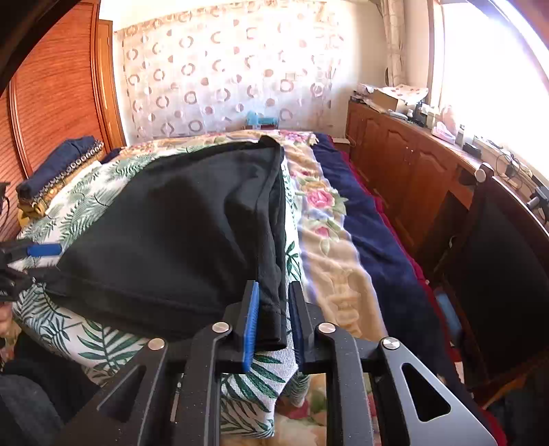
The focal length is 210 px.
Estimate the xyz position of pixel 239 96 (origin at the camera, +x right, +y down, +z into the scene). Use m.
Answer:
(-0.306, -1.266, 1.645)

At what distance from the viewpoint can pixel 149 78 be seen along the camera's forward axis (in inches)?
53.75

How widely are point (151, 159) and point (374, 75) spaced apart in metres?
2.16

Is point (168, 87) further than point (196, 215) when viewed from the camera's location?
Yes

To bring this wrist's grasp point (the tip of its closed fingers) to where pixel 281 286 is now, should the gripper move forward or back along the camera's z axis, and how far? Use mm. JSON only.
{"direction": "forward", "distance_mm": 30}

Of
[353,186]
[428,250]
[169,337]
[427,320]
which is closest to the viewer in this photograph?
[169,337]

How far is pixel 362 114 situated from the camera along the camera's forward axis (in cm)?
151.1

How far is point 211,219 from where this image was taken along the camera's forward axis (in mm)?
190

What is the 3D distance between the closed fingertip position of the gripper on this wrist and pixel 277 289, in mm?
24

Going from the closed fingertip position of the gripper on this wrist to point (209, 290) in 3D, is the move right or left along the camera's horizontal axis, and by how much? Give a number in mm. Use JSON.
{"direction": "left", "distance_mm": 48}

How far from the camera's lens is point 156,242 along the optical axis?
18.6 cm

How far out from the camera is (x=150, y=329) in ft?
0.44

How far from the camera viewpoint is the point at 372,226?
629 millimetres

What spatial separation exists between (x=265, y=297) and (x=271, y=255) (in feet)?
0.12

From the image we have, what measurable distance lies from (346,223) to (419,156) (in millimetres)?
820

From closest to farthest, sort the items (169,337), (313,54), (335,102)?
(169,337)
(313,54)
(335,102)

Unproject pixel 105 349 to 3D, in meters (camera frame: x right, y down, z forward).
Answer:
(-0.141, 0.095, 0.123)

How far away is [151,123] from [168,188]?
6.855ft

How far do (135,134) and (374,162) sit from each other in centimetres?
227.2

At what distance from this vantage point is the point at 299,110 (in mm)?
1747

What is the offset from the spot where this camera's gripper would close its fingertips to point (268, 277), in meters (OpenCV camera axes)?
(-0.005, -0.008, 0.024)

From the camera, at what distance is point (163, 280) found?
0.16 m

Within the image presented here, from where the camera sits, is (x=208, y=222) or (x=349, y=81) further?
(x=349, y=81)

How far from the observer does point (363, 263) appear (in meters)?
0.52

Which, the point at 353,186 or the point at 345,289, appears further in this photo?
the point at 353,186

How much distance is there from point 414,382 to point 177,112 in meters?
2.24

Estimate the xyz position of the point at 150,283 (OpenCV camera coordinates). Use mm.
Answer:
(-98, 37, 151)
